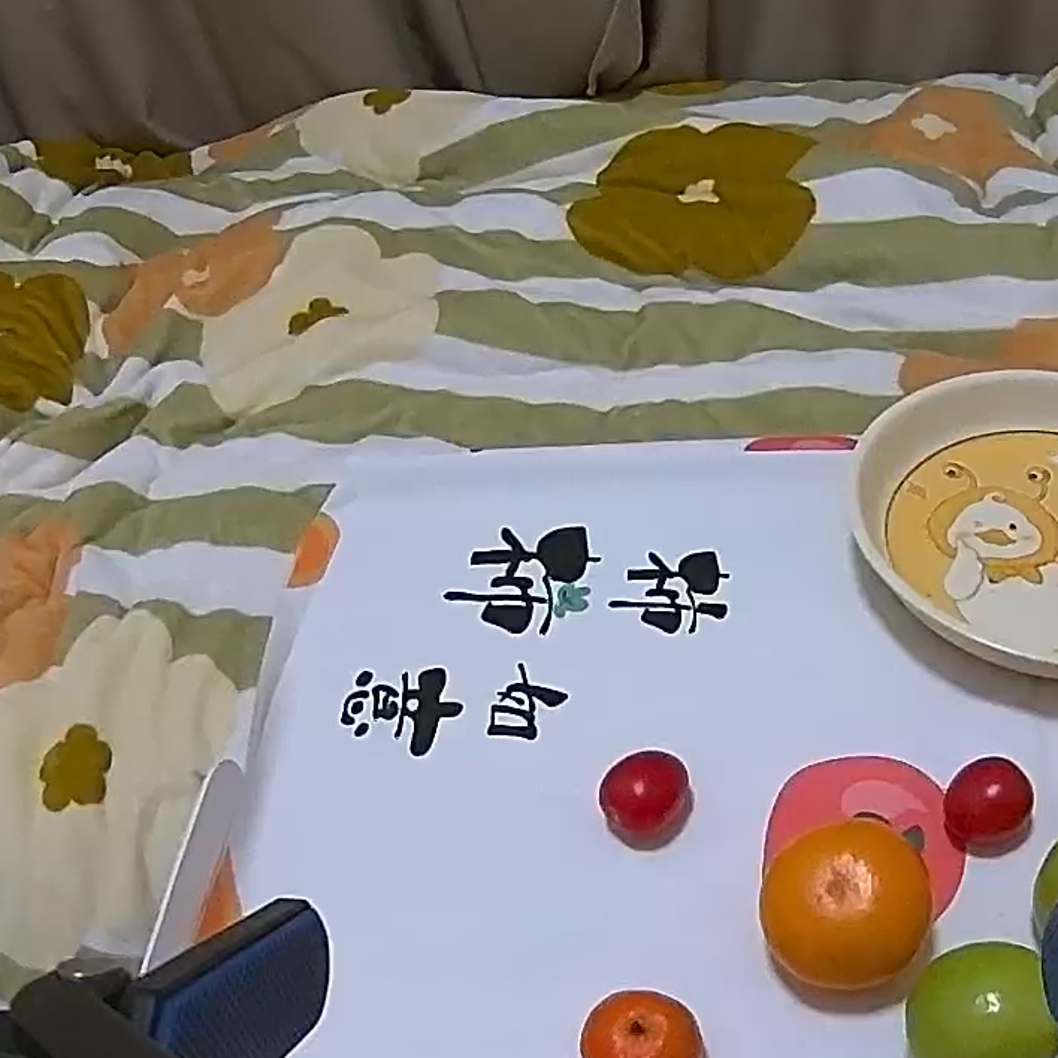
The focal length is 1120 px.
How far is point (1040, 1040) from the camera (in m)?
0.314
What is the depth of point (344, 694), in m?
0.479
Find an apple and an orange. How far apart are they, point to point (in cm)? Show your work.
Apple: pixel (979, 1016), depth ≈ 31.7 cm
Orange: pixel (846, 895), depth ≈ 35.1 cm
Offset across the image ≈ 4.9 cm
Depth offset = 35.1 - 31.7 = 3.4 cm
Total distance = √(offset across the image² + depth offset²) = √(4.9² + 3.4²) = 6.0 cm
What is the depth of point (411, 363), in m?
0.953
